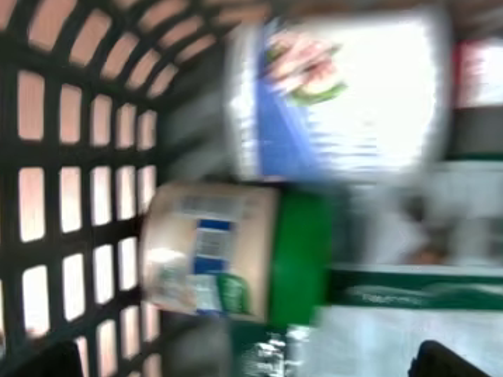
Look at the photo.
in camera coordinates (x right, y down, z forward), what is the position of the barcode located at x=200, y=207? use centimetres. Answer: (-2.0, 0.2, 20.9)
Locate the green lid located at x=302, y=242 in 3D relative to the camera. Output x, y, z in centimetres, where the axes are x right, y down, z forward. Answer: (2.5, 1.7, 19.9)
